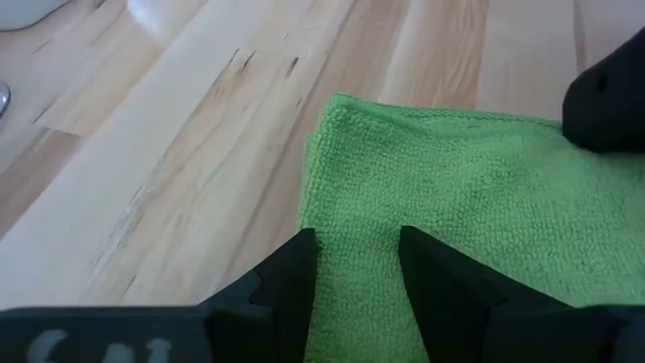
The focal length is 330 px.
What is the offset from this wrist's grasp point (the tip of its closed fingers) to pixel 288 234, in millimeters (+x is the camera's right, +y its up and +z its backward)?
(-24, 0, -12)

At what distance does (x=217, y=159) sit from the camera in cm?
14.3

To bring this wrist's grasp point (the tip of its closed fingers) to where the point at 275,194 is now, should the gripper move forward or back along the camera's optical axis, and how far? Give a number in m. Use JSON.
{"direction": "forward", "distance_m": 0.022}

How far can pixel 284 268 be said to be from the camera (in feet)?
0.243

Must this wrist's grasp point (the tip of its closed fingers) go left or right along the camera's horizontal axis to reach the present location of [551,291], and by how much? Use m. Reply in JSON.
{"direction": "right", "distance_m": 0.060}

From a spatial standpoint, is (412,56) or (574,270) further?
(412,56)

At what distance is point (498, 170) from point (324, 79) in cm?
9.1

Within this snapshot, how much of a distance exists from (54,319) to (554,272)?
124 mm

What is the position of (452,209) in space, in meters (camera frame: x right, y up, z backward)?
(0.045, -0.009, -0.117)

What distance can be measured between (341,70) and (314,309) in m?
0.117

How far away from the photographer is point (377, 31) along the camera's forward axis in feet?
0.590

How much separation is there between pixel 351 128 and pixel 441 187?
43 millimetres

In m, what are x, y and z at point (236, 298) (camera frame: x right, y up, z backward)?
(-0.017, -0.021, -0.060)

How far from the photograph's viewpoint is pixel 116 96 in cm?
17.2

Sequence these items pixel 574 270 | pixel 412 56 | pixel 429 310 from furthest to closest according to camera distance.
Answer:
pixel 412 56, pixel 574 270, pixel 429 310

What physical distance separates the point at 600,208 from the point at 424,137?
0.214ft

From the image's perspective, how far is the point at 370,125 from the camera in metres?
0.137

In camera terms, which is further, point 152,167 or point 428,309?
point 152,167

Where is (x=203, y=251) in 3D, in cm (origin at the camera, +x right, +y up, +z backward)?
(-4.6, -2.5, -12.1)

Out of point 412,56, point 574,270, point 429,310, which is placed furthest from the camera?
point 412,56

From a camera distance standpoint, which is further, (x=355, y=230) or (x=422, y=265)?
(x=355, y=230)

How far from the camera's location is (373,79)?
0.161 m

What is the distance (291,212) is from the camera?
0.416 ft

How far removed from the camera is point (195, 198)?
0.440 ft

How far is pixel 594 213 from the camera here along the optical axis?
112 millimetres

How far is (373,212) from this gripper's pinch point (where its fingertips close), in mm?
16
